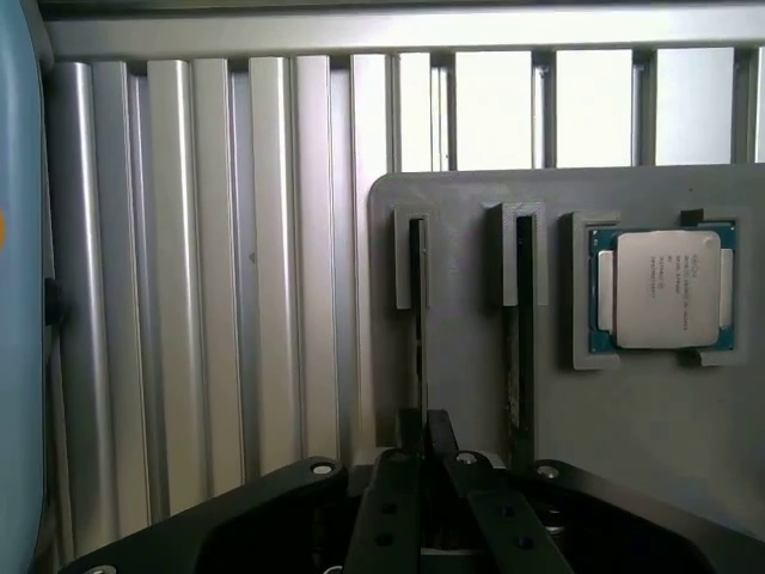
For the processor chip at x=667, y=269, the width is 0.038 m.
